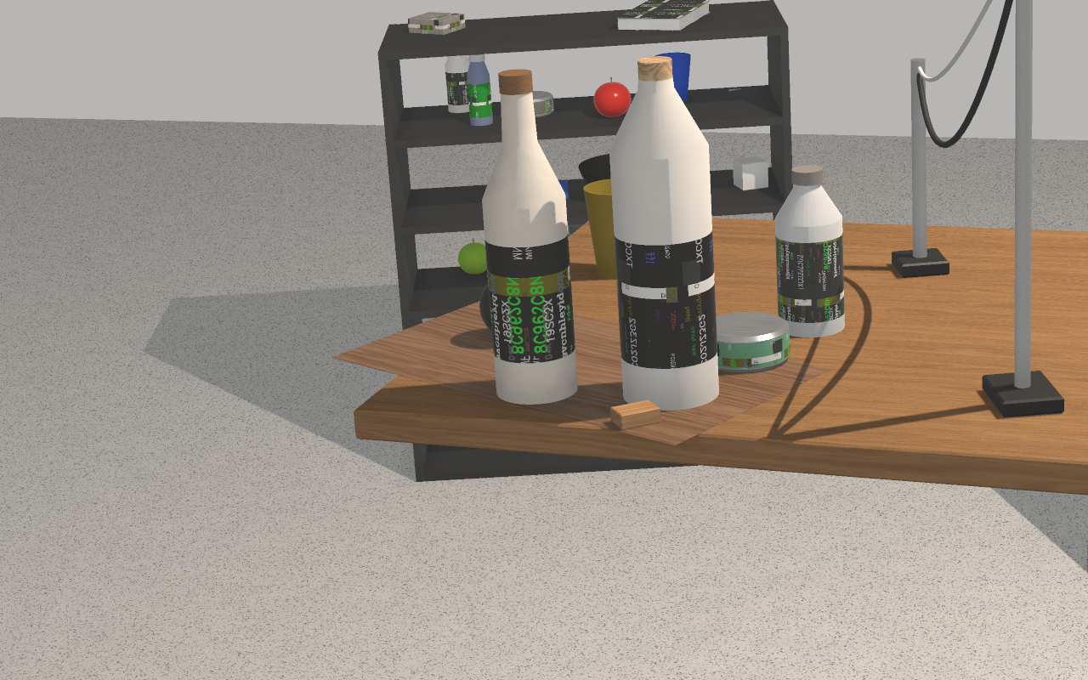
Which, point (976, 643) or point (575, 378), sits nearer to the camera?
point (575, 378)

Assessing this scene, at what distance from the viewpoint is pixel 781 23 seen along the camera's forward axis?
3.99 meters

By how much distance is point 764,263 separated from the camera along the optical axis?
2.39 metres

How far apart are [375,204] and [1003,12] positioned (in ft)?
14.68

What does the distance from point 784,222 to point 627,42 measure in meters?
1.90

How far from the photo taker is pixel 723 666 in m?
3.43

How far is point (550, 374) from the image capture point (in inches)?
79.04

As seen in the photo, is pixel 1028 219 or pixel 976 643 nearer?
pixel 1028 219

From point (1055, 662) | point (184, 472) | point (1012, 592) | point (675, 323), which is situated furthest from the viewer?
point (184, 472)

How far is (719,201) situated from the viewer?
4108 mm

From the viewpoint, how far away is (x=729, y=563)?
3.79 m

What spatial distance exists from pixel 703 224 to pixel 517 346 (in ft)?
0.68

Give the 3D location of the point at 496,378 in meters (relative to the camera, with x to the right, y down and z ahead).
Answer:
(-0.044, 0.036, 2.035)

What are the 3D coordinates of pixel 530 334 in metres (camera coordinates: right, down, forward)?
(-0.012, -0.005, 1.992)

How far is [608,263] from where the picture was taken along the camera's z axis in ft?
7.76

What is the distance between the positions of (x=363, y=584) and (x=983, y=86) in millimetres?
2059

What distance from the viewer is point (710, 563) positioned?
149.48 inches
